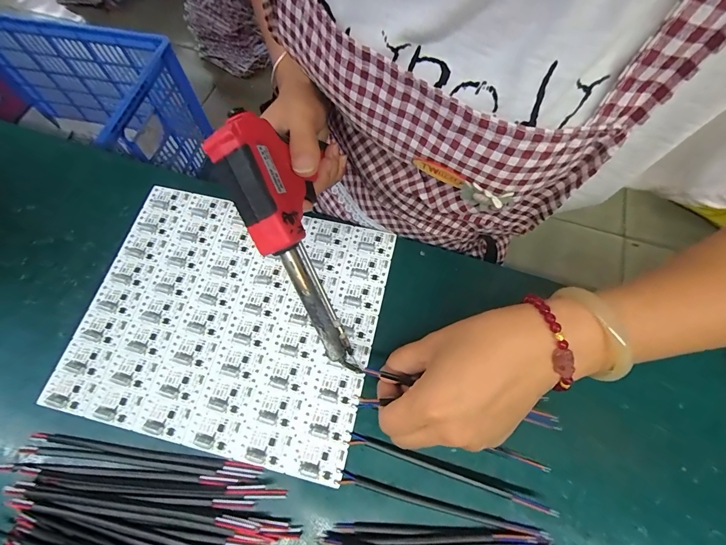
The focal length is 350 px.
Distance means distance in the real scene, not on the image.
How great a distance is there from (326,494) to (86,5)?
226.8 cm

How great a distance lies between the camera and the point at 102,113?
1181 millimetres

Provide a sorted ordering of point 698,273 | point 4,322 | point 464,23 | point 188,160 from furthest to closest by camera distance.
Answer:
point 188,160 > point 4,322 > point 698,273 > point 464,23

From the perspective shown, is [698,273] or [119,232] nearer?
[698,273]

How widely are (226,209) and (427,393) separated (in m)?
0.247

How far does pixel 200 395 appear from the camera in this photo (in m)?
0.268

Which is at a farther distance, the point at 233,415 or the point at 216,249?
the point at 216,249

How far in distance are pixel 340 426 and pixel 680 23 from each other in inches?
11.45

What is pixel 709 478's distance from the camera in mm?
245

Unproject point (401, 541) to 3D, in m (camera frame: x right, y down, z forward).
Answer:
(0.025, 0.178, 0.229)

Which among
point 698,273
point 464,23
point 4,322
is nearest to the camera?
point 464,23

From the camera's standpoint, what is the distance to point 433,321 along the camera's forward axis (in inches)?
11.22

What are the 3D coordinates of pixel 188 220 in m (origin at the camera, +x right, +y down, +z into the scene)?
(-0.163, -0.049, 0.325)

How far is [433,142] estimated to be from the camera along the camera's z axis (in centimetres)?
22.9

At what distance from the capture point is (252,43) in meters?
1.287

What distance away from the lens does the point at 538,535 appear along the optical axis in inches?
9.09

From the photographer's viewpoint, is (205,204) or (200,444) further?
(205,204)

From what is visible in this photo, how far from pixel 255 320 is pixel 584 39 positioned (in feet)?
0.900

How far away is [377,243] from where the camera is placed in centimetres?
31.3

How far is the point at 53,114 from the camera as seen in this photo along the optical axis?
1.239 m

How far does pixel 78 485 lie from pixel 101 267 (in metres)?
0.170

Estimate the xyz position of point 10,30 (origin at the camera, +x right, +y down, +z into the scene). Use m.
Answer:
(-0.946, -0.648, 0.928)

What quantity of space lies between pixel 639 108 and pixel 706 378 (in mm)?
219
